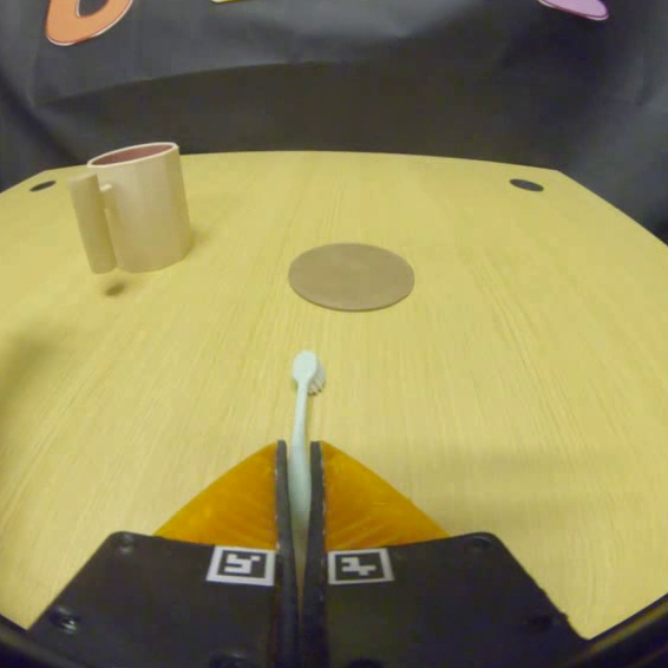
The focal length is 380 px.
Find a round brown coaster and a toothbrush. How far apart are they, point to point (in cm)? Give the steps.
Round brown coaster: pixel (347, 276), depth ≈ 26.9 cm
Toothbrush: pixel (306, 365), depth ≈ 18.5 cm
Gap across the image ≈ 6.0 cm
Depth gap = 26.9 - 18.5 = 8.4 cm
Straight-line distance = √(gap across the image² + depth gap²) = √(6.0² + 8.4²) = 10.3 cm
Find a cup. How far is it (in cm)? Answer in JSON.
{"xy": [128, 194], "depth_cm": 24.7}
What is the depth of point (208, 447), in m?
0.149
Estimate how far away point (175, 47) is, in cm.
52.2
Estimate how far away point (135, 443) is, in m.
0.148
